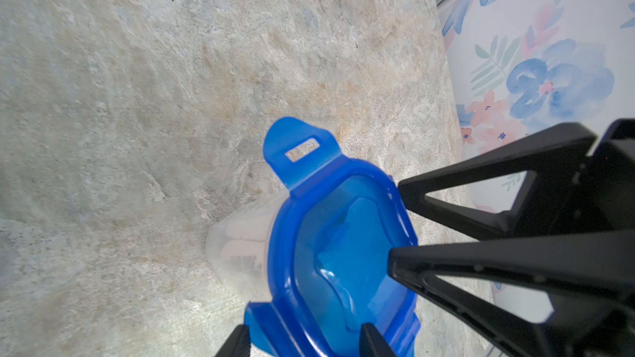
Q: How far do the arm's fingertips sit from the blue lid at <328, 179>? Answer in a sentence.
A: Distance from the claw tips to the blue lid at <328, 179> is estimated at 0.058m.
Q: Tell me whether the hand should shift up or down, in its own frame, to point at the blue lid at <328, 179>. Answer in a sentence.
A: In gripper coordinates, pointing straight at the blue lid at <328, 179> requires the gripper to move up.
